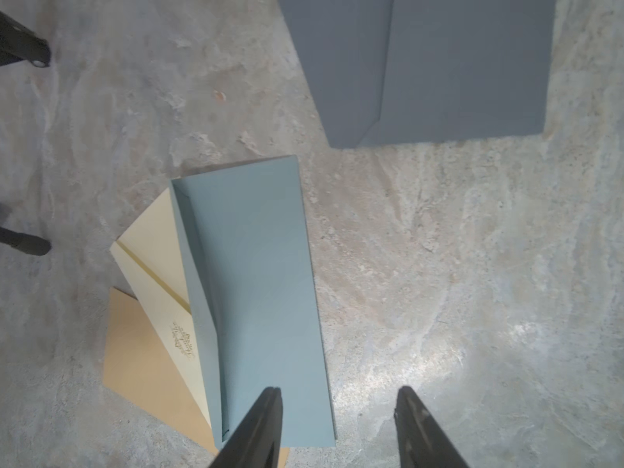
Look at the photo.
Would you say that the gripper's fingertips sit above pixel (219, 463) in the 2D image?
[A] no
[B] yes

B

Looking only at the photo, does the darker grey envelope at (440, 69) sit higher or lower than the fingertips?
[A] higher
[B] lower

A

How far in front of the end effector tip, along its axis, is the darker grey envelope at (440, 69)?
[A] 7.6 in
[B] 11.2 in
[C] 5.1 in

C

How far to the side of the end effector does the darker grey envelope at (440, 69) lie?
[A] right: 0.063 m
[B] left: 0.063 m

A

